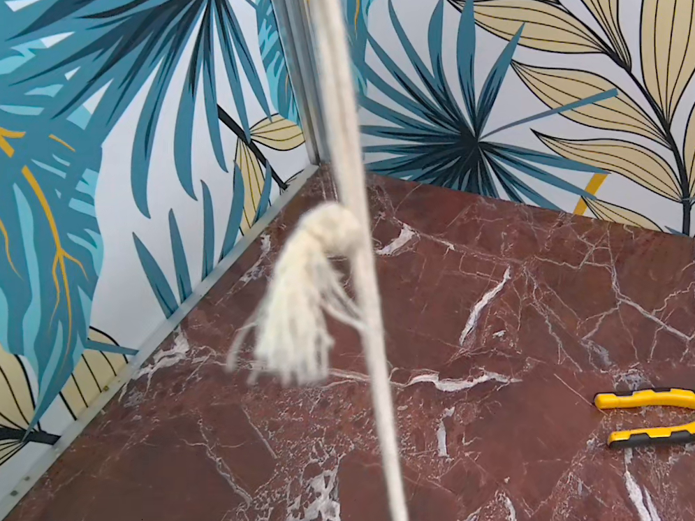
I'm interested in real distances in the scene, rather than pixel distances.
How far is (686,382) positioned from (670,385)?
0.054ft

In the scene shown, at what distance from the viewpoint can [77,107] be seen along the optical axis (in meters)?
0.495

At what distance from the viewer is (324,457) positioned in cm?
43.8

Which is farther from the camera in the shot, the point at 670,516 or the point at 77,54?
the point at 77,54

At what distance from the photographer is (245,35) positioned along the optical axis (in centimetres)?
66.2

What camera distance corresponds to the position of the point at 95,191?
1.715 ft

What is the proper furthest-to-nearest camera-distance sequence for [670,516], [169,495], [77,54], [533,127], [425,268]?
[533,127] → [425,268] → [77,54] → [169,495] → [670,516]

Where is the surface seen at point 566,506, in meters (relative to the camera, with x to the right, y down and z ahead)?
(0.185, 0.194, 0.364)

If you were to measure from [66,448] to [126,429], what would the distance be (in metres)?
0.069

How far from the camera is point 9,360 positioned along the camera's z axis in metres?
0.477

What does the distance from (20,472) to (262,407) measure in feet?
0.795

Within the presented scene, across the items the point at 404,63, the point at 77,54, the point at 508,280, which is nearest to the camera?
the point at 77,54

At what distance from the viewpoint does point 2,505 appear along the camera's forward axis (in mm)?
485

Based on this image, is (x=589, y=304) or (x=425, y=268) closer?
(x=589, y=304)

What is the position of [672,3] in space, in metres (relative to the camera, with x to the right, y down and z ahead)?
(0.346, -0.255, 0.472)

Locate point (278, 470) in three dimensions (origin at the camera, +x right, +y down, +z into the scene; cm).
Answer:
(-6.1, 18.2, 43.6)

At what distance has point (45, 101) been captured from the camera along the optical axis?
470mm

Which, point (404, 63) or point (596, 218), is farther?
point (404, 63)

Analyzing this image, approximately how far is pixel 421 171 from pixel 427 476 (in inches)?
19.33

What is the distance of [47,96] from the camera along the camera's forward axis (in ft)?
1.545

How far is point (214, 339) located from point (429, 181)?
0.417m

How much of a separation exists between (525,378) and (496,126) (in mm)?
359

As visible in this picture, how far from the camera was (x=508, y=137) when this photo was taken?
661 mm
